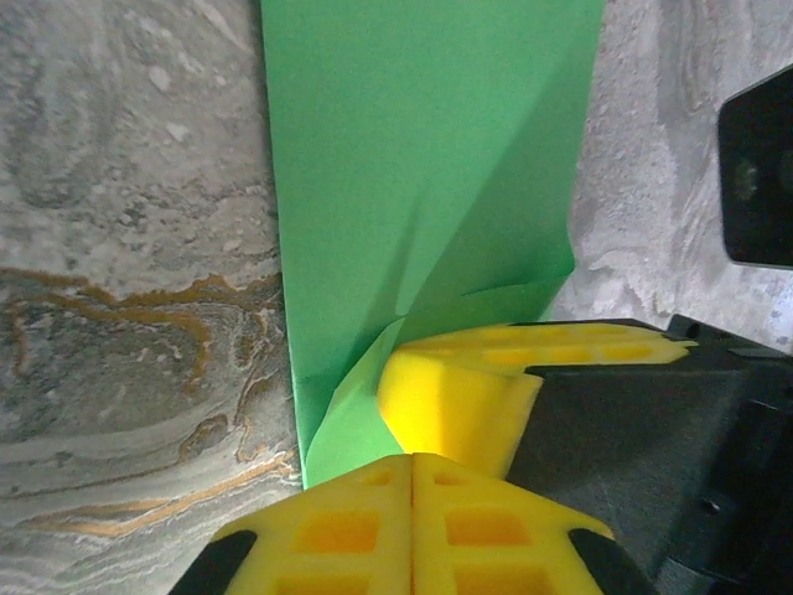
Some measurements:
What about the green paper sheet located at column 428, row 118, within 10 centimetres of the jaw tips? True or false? True
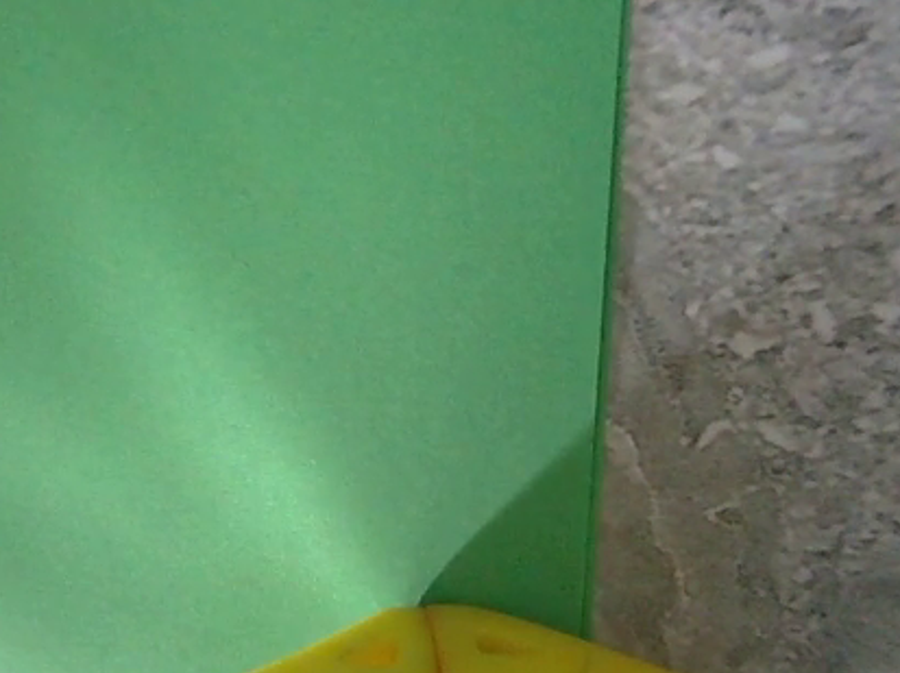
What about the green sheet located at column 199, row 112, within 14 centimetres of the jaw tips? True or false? True
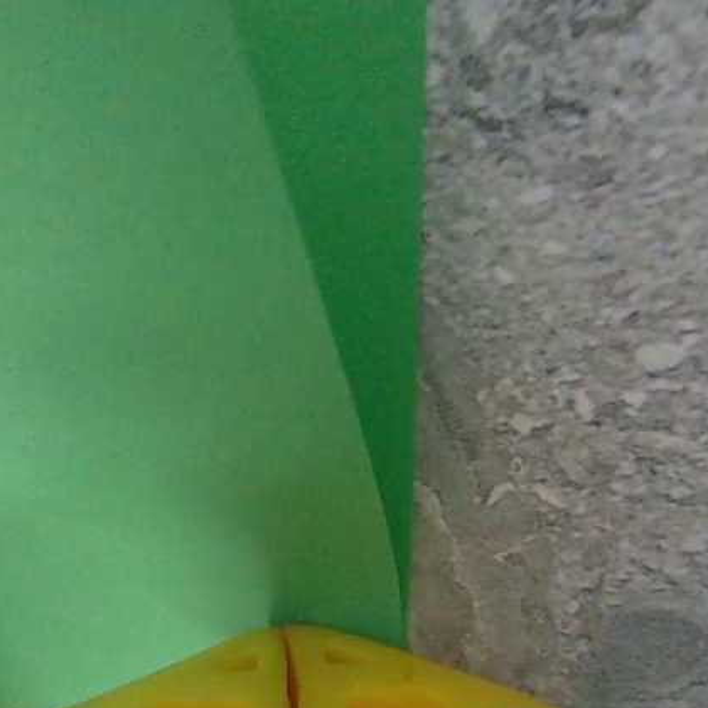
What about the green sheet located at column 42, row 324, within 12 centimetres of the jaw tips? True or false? True
